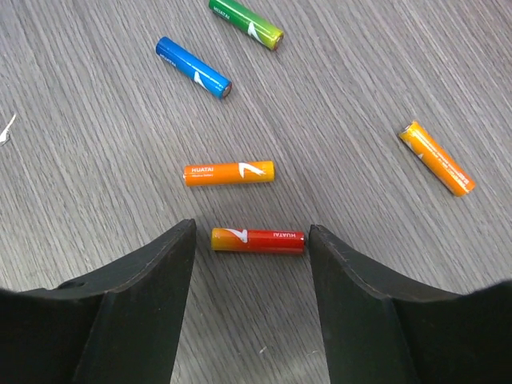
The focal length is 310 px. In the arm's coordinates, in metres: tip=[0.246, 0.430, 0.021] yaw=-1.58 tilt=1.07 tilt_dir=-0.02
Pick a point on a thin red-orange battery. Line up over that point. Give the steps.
Thin red-orange battery: at (228, 240)
Where the gripper would land: (251, 229)
Error right in the image ≈ -0.010 m
Error up in the image ≈ -0.006 m
Image right, in the arm's axes = (cos(yaw), sin(yaw)) = (cos(-1.58), sin(-1.58)) = (-0.009, -1.000)
Image up, in the arm's axes = (-sin(yaw), cos(yaw)) = (1.000, -0.009)
Move = error right × image right + error up × image up = -0.010 × (-0.009, -1.000) + (-0.006) × (1.000, -0.009) = (-0.006, 0.010) m
New position = tip + move = (0.246, 0.430) + (-0.006, 0.010) = (0.240, 0.440) m
Distance to move = √((-0.006)² + 0.010²) = 0.012 m
Lined up to begin with (within 0.02 m)? 0.012 < 0.02, so yes
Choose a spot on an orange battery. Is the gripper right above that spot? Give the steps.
Orange battery: at (414, 136)
Where the gripper would land: (251, 229)
Error right in the image ≈ 0.080 m
Error up in the image ≈ 0.045 m
Image right, in the arm's axes = (cos(yaw), sin(yaw)) = (cos(-1.58), sin(-1.58)) = (-0.009, -1.000)
Image up, in the arm's axes = (-sin(yaw), cos(yaw)) = (1.000, -0.009)
Move = error right × image right + error up × image up = 0.080 × (-0.009, -1.000) + 0.045 × (1.000, -0.009) = (0.044, -0.080) m
New position = tip + move = (0.246, 0.430) + (0.044, -0.080) = (0.290, 0.350) m
Distance to move = √(0.044² + (-0.080)²) = 0.091 m
Lined up (within 0.02 m)? 0.091 ≥ 0.02, so no
